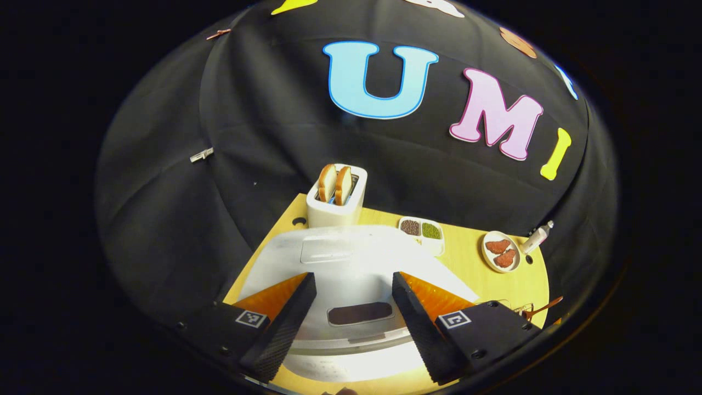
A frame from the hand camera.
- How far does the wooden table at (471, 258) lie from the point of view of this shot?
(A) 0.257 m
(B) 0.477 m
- (B)
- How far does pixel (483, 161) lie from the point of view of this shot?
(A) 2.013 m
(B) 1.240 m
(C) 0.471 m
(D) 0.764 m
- (C)
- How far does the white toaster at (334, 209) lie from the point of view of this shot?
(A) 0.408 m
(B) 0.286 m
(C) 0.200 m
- (A)
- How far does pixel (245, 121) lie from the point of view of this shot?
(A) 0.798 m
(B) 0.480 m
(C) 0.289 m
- (B)
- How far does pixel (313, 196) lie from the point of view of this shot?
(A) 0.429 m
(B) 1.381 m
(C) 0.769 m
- (A)
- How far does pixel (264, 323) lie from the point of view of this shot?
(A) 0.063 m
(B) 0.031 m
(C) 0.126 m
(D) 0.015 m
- (A)
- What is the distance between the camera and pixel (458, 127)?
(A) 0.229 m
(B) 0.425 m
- (B)
